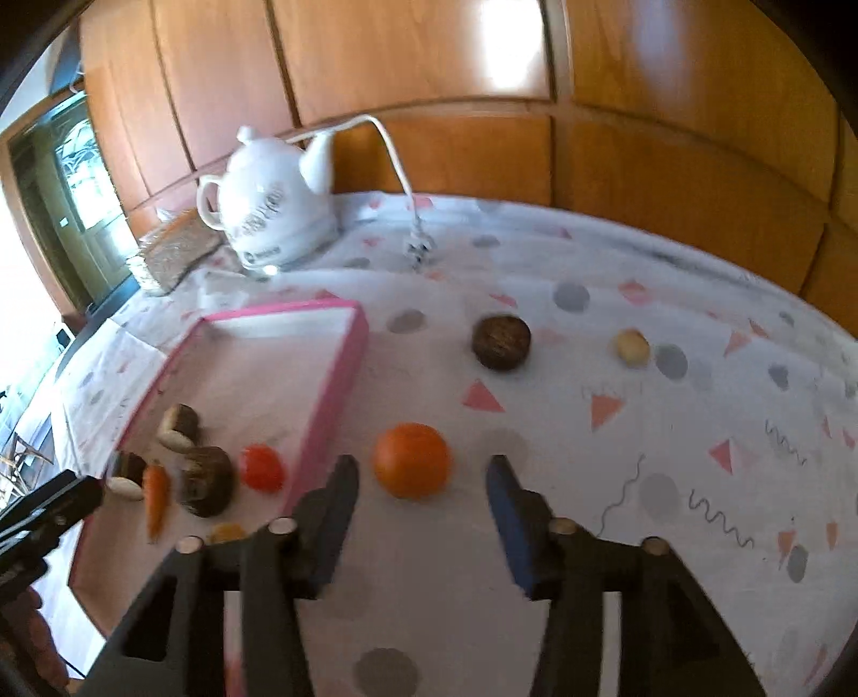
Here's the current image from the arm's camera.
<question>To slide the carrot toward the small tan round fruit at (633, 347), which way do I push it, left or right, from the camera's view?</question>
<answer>right</answer>
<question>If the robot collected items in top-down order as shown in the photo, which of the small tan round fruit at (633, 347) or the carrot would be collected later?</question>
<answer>the carrot</answer>
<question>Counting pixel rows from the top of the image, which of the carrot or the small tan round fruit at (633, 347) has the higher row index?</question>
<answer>the carrot</answer>
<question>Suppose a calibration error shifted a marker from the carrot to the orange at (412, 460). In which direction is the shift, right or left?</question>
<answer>right</answer>
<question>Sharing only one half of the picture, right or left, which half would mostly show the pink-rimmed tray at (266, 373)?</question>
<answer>left</answer>
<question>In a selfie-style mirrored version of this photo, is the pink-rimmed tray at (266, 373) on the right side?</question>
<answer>yes</answer>
